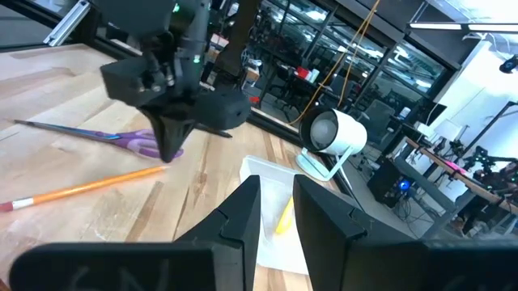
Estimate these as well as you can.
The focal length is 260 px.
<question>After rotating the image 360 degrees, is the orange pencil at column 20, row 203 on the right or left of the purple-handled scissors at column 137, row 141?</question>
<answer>Left</answer>
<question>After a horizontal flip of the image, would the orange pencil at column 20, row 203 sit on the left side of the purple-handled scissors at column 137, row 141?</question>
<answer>No</answer>
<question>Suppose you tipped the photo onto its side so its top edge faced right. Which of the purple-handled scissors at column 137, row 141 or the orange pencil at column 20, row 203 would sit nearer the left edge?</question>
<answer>The orange pencil</answer>
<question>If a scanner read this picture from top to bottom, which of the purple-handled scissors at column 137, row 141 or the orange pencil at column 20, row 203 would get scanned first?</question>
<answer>The purple-handled scissors</answer>
